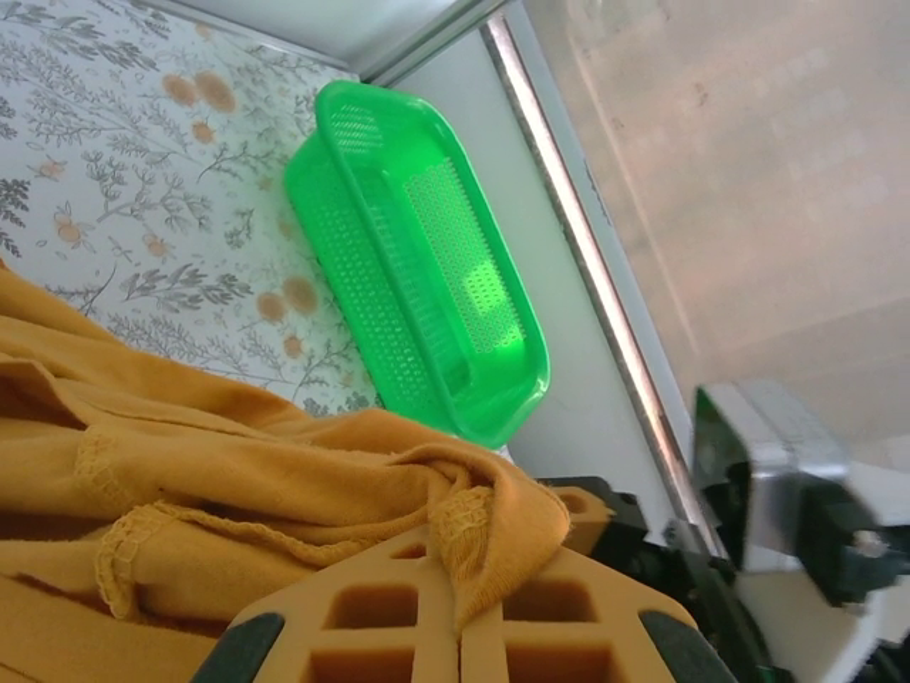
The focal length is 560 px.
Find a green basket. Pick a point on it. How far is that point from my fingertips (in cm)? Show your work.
Where the fingertips would meet: at (460, 550), depth ≈ 9.3 cm
Green basket: at (384, 191), depth ≈ 69.2 cm
Forward = object depth - fingertip depth = 69.2 - 9.3 = 59.9 cm
Right of the fingertips ≈ -8.1 cm
Down from the fingertips ≈ -22.1 cm
Straight-line distance = √(forward² + right² + down²) = √(59.9² + (-8.1)² + (-22.1)²) = 64.4 cm
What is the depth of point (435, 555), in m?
0.078
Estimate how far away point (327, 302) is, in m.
0.549
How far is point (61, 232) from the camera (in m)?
0.359
